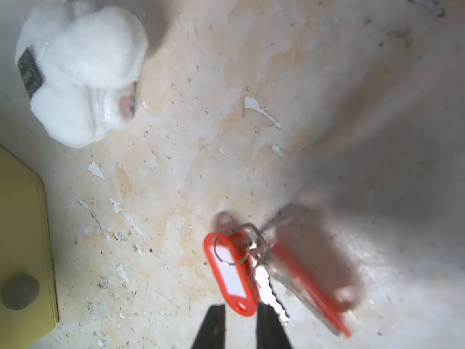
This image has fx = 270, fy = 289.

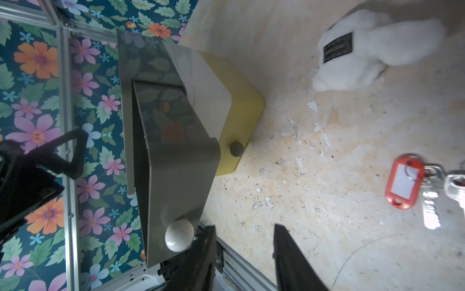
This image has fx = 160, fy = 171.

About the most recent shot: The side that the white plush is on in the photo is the right.
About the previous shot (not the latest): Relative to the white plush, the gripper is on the right.
